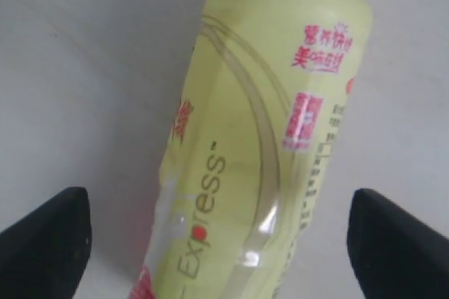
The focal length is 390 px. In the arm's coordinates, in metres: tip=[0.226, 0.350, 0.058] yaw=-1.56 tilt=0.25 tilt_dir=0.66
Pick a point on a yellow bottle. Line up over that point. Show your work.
Yellow bottle: at (261, 139)
Going straight down, the gripper lands at: (229, 198)
Error right in the image ≈ 0.010 m
Error up in the image ≈ 0.021 m
Image right, in the arm's axes = (cos(yaw), sin(yaw)) = (cos(-1.56), sin(-1.56)) = (0.011, -1.000)
Image up, in the arm's axes = (-sin(yaw), cos(yaw)) = (1.000, 0.011)
Move = error right · image right + error up · image up = 0.010 · (0.011, -1.000) + 0.021 · (1.000, 0.011) = (0.021, -0.010) m
Target = tip + move = (0.226, 0.350) + (0.021, -0.010) = (0.247, 0.340) m
Length of the move = √(0.021² + (-0.010)²) = 0.023 m
Lined up already (within 0.02 m)? 0.023 ≥ 0.02, so no
